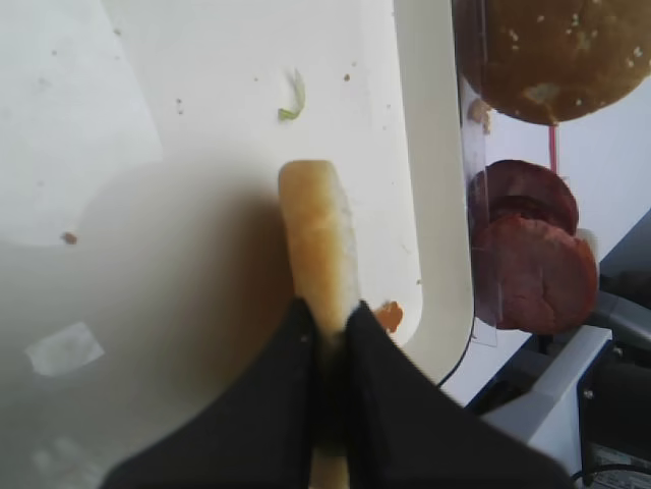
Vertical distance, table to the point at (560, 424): 0.9 inches
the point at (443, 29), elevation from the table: 0.8 inches
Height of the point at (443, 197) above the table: 0.6 inches
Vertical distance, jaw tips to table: 2.4 inches
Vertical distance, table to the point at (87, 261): 0.0 inches
